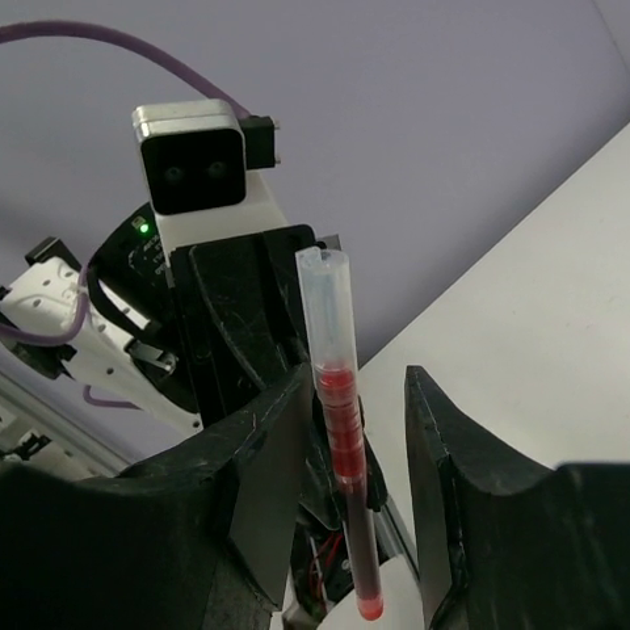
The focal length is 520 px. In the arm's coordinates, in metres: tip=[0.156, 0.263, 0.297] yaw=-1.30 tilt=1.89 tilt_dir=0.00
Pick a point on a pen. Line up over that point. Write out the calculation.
Pen: pixel (322, 268)
Spot straight below the gripper: below the image
Error right in the image ~ 0.021 m
Error up in the image ~ -0.018 m (measured parallel to the ground, though from here the point appears above the landing spot)
Image right, in the arm's axes = (cos(yaw), sin(yaw)) = (cos(-1.30), sin(-1.30)) = (0.267, -0.964)
Image up, in the arm's axes = (-sin(yaw), cos(yaw)) = (0.964, 0.267)
Move = error right * image right + error up * image up = 0.021 * (0.267, -0.964) + (-0.018) * (0.964, 0.267) = (-0.012, -0.025) m
Target = tip + move = (0.156, 0.263) + (-0.012, -0.025) = (0.144, 0.238) m
Length of the move = sqrt((-0.012)**2 + (-0.025)**2) = 0.028 m
Already lined up (within 0.02 m)? 0.028 >= 0.02, so no
